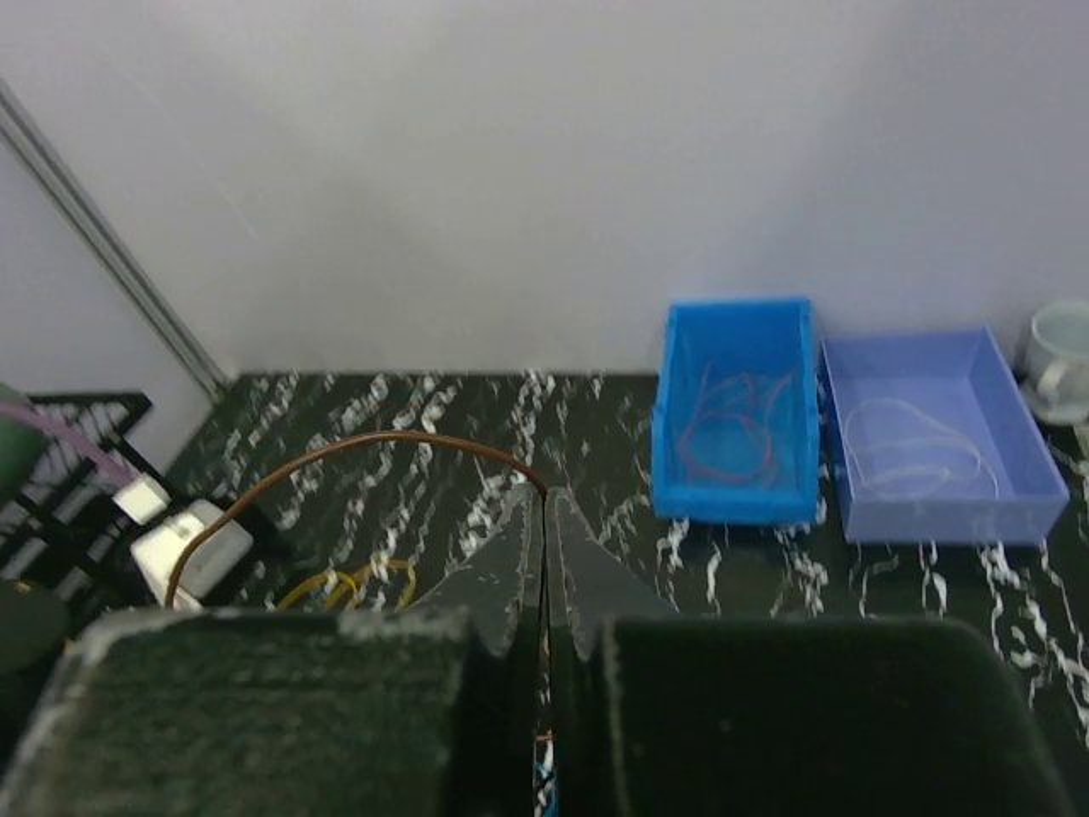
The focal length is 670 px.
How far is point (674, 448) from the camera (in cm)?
69.9
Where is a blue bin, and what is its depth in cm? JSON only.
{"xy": [735, 434], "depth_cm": 74.9}
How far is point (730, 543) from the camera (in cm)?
66.2
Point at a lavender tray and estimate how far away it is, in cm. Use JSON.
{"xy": [940, 450], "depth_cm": 68.1}
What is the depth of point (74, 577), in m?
0.795
